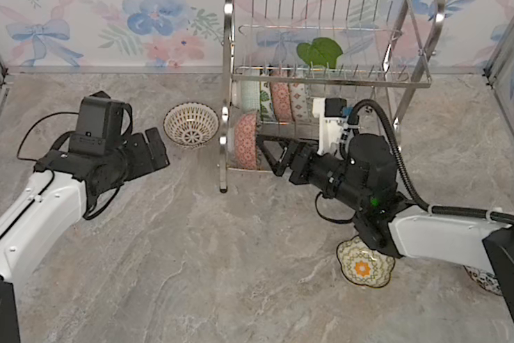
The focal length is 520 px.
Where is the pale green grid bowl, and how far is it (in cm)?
(250, 89), 101.7 cm
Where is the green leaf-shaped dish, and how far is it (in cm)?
(323, 52), 87.4 cm
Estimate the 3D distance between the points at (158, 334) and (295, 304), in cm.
23.6
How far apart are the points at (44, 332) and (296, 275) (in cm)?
43.7
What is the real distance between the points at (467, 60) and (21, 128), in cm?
105.3
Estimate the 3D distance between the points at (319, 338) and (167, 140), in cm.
45.4
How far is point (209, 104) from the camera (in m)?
1.085
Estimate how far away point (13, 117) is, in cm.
114.6
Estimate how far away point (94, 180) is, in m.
0.638
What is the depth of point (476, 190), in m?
1.030
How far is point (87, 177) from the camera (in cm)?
62.2
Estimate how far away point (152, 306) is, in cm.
88.1
